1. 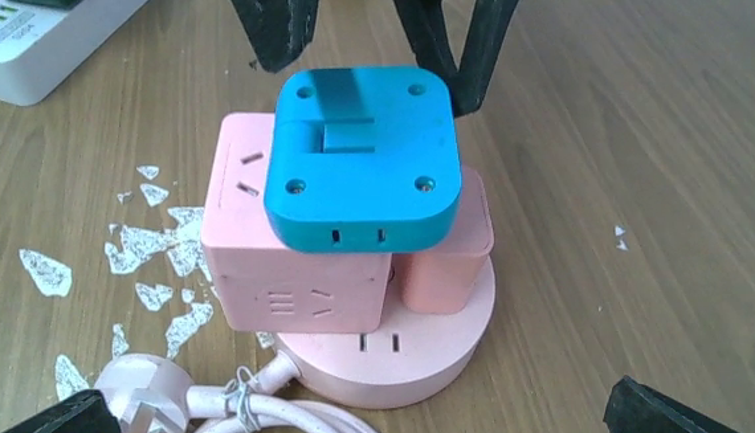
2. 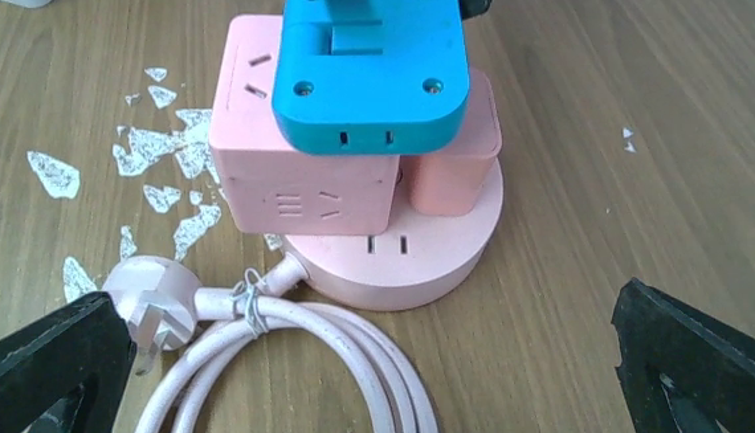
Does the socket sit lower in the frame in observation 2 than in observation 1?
No.

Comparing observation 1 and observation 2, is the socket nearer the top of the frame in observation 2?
Yes.

